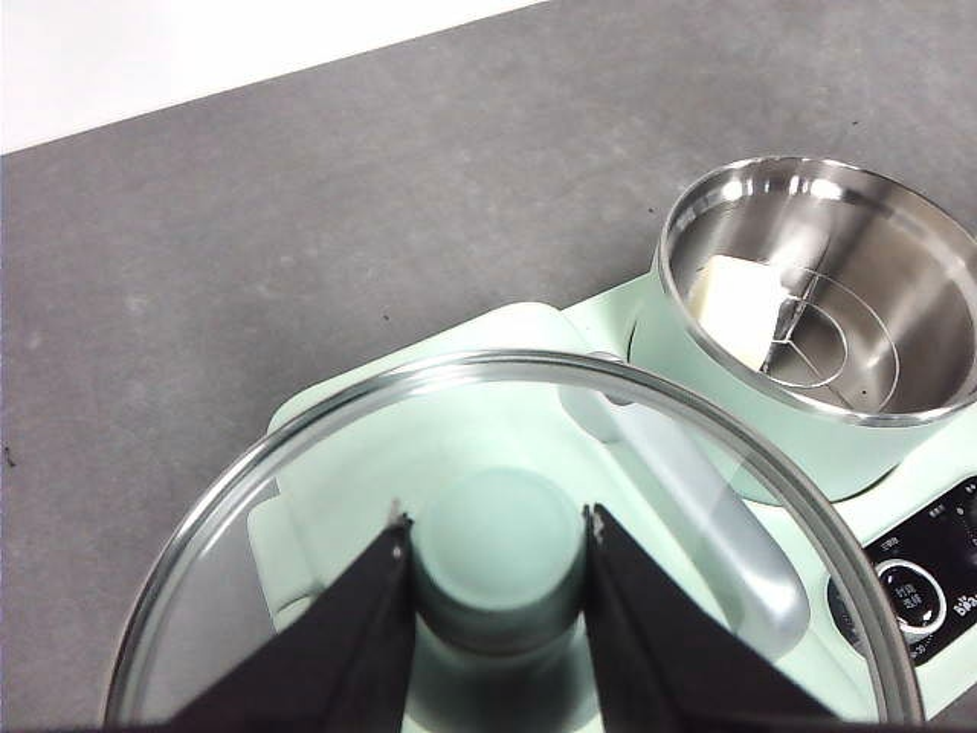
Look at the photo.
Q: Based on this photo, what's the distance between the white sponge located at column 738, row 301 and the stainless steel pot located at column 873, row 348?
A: 0.092 m.
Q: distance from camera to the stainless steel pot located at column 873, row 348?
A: 0.371 m.
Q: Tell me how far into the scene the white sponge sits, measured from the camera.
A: 0.338 m.
